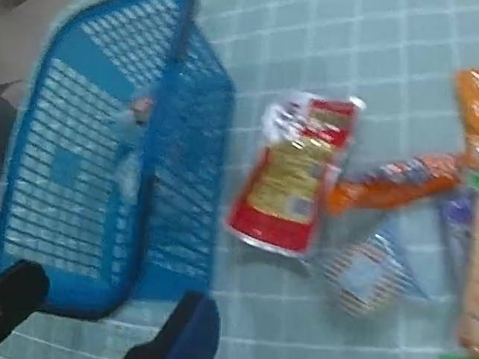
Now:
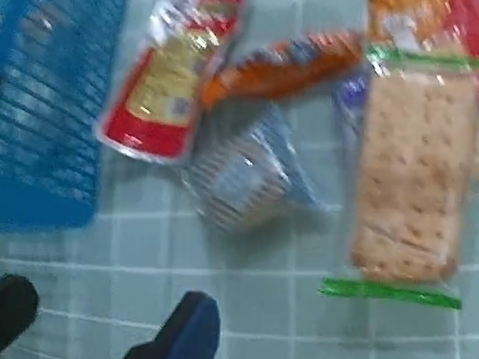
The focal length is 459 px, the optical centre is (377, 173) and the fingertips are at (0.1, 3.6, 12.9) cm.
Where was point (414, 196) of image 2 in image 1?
out of view
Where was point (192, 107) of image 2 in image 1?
[313, 208]
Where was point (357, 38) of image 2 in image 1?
[458, 162]
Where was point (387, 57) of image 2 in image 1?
out of view
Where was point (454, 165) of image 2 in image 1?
out of view
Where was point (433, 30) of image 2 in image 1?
out of view
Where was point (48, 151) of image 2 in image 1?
[161, 227]
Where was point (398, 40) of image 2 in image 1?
out of view
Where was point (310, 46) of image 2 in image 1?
[422, 169]
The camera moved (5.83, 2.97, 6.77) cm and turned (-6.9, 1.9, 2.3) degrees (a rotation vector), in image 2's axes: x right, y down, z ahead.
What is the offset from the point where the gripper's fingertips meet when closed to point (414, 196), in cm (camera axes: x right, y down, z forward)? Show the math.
Same point in image 1: out of view, so can't triangulate
Estimated depth ≈ 21.1 cm
Right of the camera = (x - centre x) * depth / focal length = (414 - 377) * 21.1 / 459 = 1.7 cm
Down from the camera = (y - centre y) * depth / focal length = (196 - 173) * 21.1 / 459 = 1.1 cm
From the fingertips = (right, down, depth) - fingertips = (1.7, 1.1, 21.1) - (0.1, 3.6, 12.9) = (1.6, -2.5, 8.2) cm
Would the fingertips close on that exact spot? no
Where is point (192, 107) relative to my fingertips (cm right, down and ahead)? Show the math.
Same point in image 1: (313, 208)
Lens distortion: too large to triangulate
Estimated depth ≈ 27.3 cm
Right of the camera ≈ -11.7 cm
Down from the camera ≈ -4.2 cm
From the fingertips = (right, down, depth) - fingertips = (-11.7, -4.2, 27.3) - (0.1, 3.6, 12.9) = (-11.8, -7.8, 14.4) cm
Would the fingertips close on that exact spot? no
